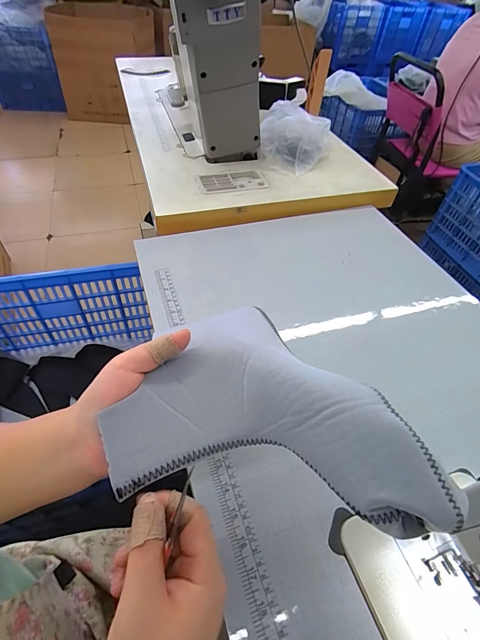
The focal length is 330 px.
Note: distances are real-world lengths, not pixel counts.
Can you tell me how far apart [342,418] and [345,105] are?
2.10 m

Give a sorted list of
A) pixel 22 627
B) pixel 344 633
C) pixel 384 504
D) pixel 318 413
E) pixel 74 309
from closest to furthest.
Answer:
pixel 384 504 → pixel 318 413 → pixel 22 627 → pixel 344 633 → pixel 74 309

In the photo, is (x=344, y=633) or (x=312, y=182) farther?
(x=312, y=182)

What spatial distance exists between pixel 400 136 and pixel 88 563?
86.55 inches

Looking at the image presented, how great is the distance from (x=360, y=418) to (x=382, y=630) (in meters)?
0.24

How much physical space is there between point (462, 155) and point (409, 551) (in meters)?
1.74

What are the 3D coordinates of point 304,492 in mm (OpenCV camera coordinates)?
(68, 184, 368)

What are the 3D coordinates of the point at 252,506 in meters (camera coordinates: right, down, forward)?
(0.012, 0.194, 0.357)

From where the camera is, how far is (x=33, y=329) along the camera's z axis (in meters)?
0.86

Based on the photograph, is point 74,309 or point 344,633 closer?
point 344,633

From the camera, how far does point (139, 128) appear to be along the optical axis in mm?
896

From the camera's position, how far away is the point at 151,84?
1.15m

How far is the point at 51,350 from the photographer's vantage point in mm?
915

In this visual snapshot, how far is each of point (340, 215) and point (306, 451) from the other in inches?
24.39

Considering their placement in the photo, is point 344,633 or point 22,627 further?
point 344,633

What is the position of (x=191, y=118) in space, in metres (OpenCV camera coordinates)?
(-0.140, -0.572, 0.917)

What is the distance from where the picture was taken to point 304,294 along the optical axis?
67.0 cm

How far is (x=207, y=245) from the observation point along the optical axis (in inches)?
25.90

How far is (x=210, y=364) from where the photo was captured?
0.26m

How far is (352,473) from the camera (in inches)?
7.64

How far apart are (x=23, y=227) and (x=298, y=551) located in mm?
2004

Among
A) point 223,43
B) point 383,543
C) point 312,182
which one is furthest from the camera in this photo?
point 312,182

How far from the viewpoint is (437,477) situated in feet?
0.61
